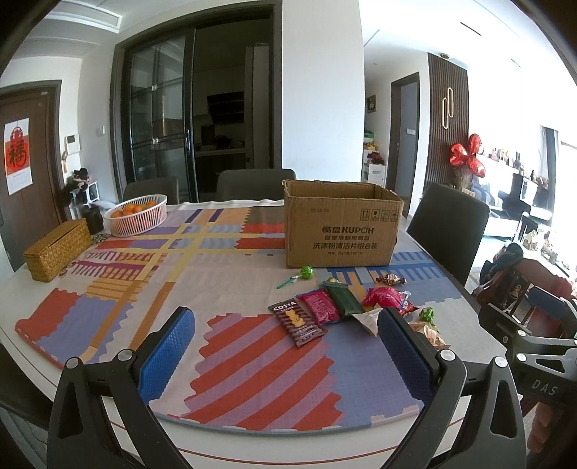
1. Estimate the distance from the camera to the point at (134, 90). I need it in cm. No need to be exact.
127 centimeters
2. Estimate the distance from the camera to the brown biscuit packet at (297, 323). I need it in cm. No need to be exact.
31 centimeters
3. Estimate the distance from the camera to the point at (419, 235). I need it in cm. No need to be exact.
88 centimeters
4. Estimate the distance from the camera to the point at (296, 348). I need it in cm. No need to be exact.
28 centimeters
5. Estimate the distance from the camera to the point at (265, 140). I need it in cm. No need to be exact.
159 centimeters
